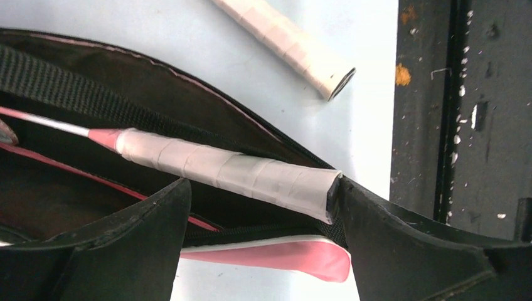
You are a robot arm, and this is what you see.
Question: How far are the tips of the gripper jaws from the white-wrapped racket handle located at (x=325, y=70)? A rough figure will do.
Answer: 0.10 meters

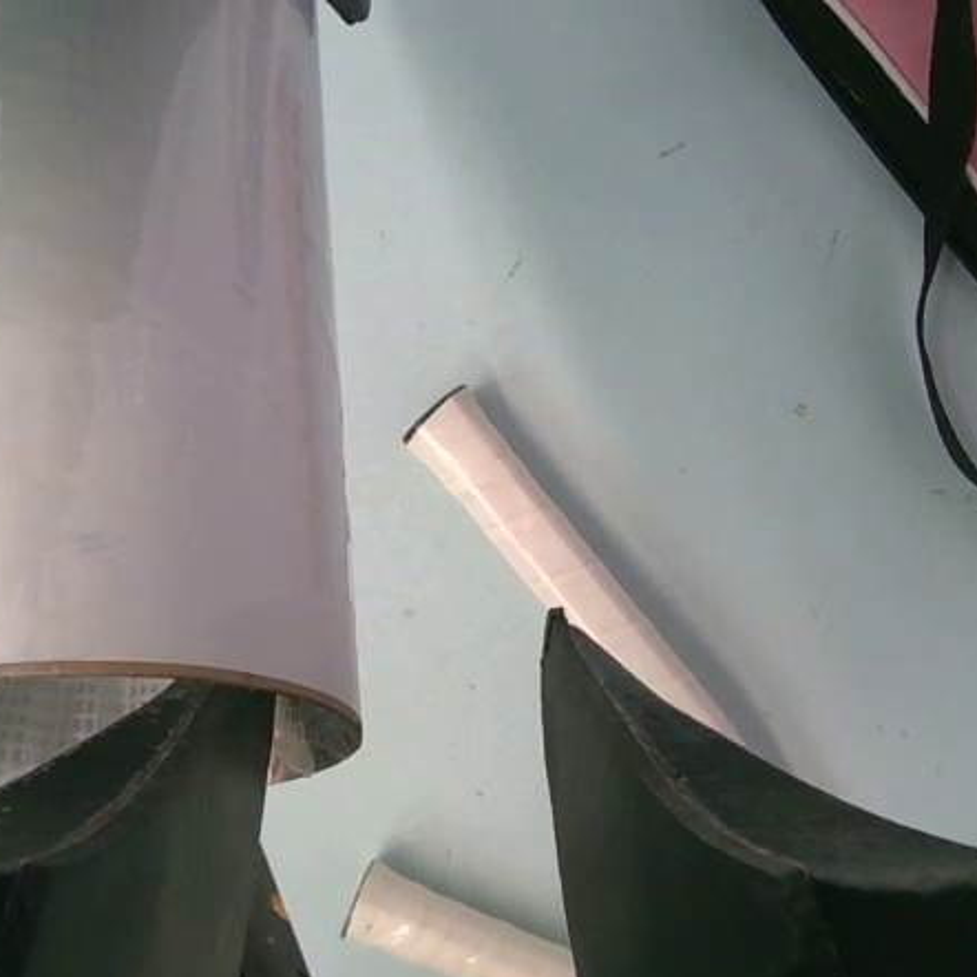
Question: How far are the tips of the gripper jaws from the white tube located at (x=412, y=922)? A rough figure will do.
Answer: 0.23 meters

